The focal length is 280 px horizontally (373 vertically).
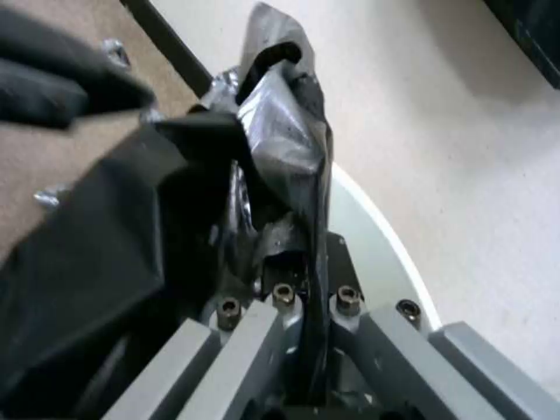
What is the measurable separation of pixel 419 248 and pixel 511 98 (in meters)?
0.21

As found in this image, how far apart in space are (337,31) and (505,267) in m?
0.37

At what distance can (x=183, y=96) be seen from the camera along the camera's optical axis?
0.61 m

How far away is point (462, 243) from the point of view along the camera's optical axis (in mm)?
446

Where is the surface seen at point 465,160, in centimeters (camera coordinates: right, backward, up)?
(26.5, -40.0, 5.5)

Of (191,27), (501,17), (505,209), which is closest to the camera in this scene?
(501,17)

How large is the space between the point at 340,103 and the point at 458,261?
273 mm

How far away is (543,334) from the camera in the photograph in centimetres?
42.9

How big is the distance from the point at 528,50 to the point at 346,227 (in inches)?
9.32

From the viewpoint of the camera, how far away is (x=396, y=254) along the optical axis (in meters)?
0.22

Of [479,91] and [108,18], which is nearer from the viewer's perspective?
[479,91]

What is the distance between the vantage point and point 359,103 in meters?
0.45

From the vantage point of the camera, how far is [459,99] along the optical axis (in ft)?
1.24

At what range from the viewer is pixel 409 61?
39.4 cm

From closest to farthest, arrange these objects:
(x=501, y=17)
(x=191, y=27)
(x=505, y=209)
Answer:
1. (x=501, y=17)
2. (x=505, y=209)
3. (x=191, y=27)

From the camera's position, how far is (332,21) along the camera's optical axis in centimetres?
42.9

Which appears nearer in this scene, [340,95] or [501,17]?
[501,17]

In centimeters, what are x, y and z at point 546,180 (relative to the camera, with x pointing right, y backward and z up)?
(34.1, -35.9, 3.0)

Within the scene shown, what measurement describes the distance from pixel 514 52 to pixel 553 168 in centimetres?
12.2

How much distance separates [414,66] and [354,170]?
15.7 cm

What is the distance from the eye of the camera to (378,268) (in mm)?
229

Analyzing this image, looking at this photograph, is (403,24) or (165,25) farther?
(165,25)

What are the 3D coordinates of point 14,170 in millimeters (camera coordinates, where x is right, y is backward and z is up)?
(-373, -396, 44)
